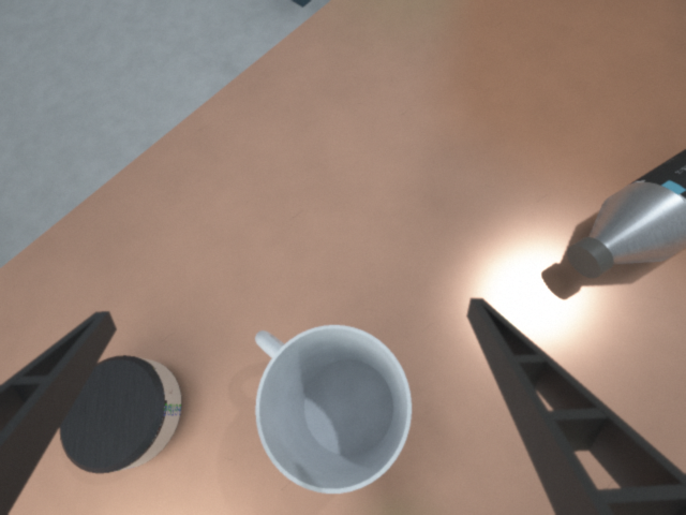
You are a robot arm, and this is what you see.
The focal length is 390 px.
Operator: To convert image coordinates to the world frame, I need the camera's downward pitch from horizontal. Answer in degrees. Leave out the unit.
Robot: 67
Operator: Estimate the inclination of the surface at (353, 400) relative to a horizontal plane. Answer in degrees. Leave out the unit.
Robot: 0
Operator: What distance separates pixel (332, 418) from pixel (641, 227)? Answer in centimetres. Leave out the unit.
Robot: 27.1
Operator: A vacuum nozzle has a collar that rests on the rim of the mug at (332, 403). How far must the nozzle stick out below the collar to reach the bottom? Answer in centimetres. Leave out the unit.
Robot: 9.4
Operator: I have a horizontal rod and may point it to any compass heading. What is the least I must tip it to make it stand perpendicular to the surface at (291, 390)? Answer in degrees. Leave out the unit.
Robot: 5
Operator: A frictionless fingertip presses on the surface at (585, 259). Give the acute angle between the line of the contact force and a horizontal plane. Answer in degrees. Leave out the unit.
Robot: 0
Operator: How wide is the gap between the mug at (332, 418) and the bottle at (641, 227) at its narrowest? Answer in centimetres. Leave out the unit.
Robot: 17.2
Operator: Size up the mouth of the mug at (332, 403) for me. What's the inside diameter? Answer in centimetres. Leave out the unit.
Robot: 8.4
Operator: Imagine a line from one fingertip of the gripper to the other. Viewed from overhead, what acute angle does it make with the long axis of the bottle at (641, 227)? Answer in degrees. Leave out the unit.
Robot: 28
